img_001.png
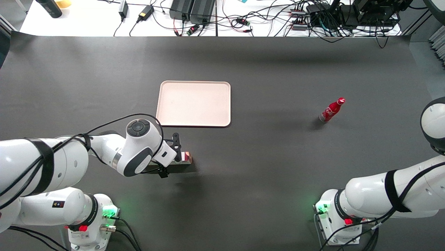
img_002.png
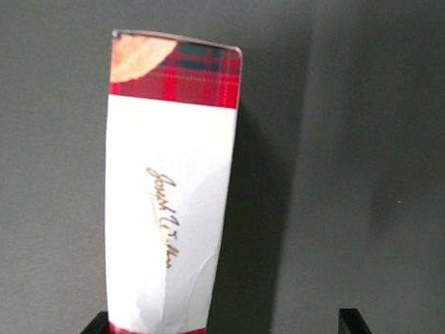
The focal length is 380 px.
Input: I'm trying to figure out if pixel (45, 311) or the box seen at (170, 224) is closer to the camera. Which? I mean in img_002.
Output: box seen at (170, 224)
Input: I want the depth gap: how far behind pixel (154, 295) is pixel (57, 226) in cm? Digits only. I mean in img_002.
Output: 7.8
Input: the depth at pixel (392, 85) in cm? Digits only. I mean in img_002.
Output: 19.1
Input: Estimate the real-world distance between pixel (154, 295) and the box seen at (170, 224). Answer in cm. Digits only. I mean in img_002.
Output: 2.4
